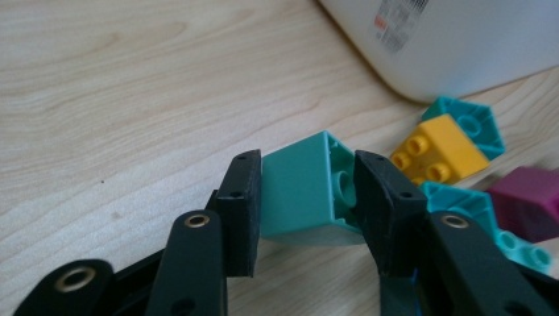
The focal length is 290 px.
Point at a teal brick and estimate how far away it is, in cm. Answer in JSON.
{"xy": [297, 191], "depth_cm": 9.2}
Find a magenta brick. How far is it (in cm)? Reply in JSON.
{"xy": [528, 200], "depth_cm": 13.2}
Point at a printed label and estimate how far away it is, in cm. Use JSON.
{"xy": [398, 23], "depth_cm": 15.1}
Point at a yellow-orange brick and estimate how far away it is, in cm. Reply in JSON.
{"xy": [438, 149], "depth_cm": 13.1}
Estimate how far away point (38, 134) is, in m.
0.136
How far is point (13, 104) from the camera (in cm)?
14.2
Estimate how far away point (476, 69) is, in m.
0.151
